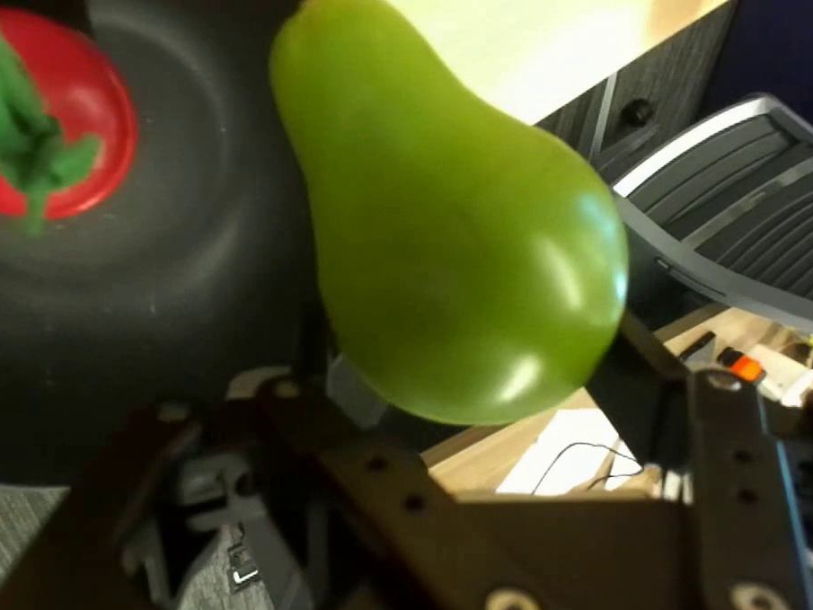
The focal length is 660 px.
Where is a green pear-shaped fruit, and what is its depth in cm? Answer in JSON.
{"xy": [470, 230], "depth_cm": 12.3}
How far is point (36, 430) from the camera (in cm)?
20.8
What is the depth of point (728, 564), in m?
0.074
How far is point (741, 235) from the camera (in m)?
1.040
